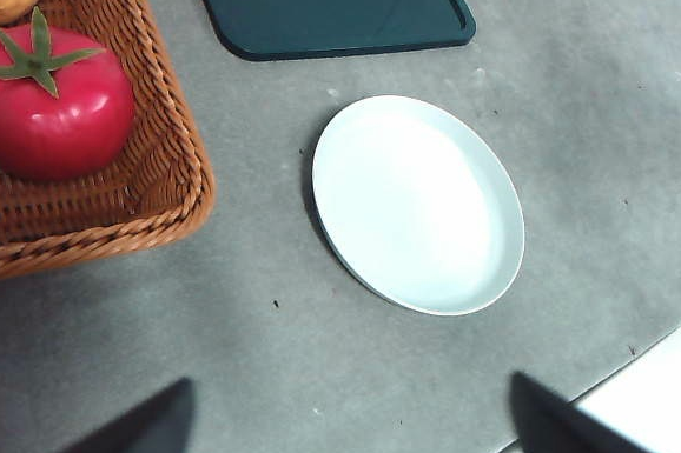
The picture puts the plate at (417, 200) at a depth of 16.8 inches.
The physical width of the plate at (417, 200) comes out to 7.4 inches.
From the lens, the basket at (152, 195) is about 12.2 inches away.
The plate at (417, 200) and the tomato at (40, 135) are 10.4 inches apart.
